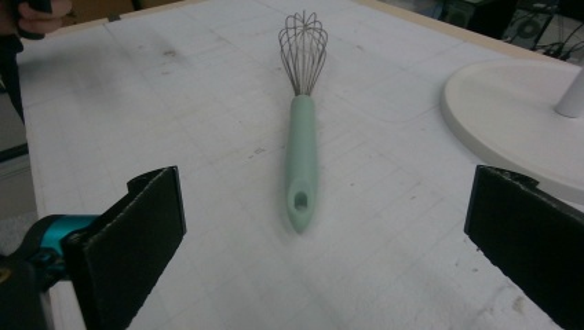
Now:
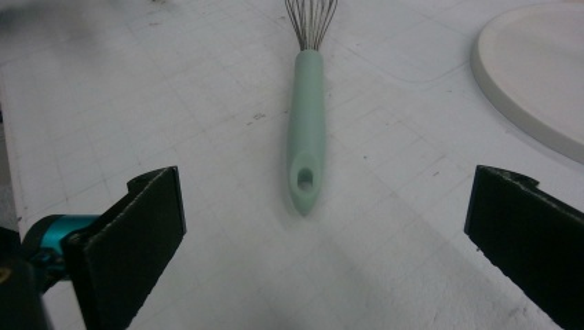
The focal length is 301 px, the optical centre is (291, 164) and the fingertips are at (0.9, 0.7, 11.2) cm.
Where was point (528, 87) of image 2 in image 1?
[487, 126]
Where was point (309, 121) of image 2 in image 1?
[303, 153]
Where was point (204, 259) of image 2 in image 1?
[212, 271]
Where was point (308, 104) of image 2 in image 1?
[302, 139]
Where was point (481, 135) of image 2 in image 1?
[450, 165]
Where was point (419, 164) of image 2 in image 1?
[398, 189]
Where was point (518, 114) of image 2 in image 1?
[480, 148]
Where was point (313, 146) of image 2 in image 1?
[307, 174]
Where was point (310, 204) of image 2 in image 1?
[305, 223]
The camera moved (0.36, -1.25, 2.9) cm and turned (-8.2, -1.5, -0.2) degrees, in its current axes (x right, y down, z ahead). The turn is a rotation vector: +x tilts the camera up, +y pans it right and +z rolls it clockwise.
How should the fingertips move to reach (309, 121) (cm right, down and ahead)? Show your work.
Match in image 1: (303, 153)
Lens distortion: small
Corrected for the turn = (303, 153) rotated by (8.2, 1.5, 0.2) degrees = (311, 109)
Parallax in y = 109 − 121 = -12 px
Pixels from centre = 109 − 164 = -55 px
Depth = (focal length × move down − pixels from centre × move ahead) ÷ parallax = (301 × (-1.25) − (-55) × 2.9) ÷ (-12) = (-376.25 − (-159.5)) ÷ (-12) = -216.75 ÷ (-12) = 18.1 cm
Right of the camera = (x − centre x) × depth ÷ focal length = (309 − 291) × 18.1 ÷ 301 = 1.1 cm
Down from the camera = (y − centre y) × depth ÷ focal length = (121 − 164) × 18.1 ÷ 301 = -2.6 cm
From the fingertips = (right, down, depth) − fingertips = (1.1, -2.6, 18.1) − (0.9, 0.7, 11.2) = (0.2, -3.3, 6.9) cm
Would closing now pinch that exact spot? no
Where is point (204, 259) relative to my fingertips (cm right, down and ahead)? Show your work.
Match in image 1: (212, 271)
Lens distortion: small
Corrected for the turn = (212, 271) rotated by (8.2, 1.5, 0.2) degrees = (223, 224)
Parallax in y = 224 − 259 = -35 px
Pixels from centre = 224 − 164 = 60 px
Depth = (focal length × move down − pixels from centre × move ahead) ÷ parallax = (301 × (-1.25) − 60 × 2.9) ÷ (-35) = (-376.25 − 174) ÷ (-35) = -550.25 ÷ (-35) = 15.7 cm
Right of the camera = (x − centre x) × depth ÷ focal length = (204 − 291) × 15.7 ÷ 301 = -4.5 cm
Down from the camera = (y − centre y) × depth ÷ focal length = (259 − 164) × 15.7 ÷ 301 = 5.0 cm
From the fingertips = (right, down, depth) − fingertips = (-4.5, 5.0, 15.7) − (0.9, 0.7, 11.2) = (-5.4, 4.3, 4.5) cm
Would closing now pinch that exact spot? no
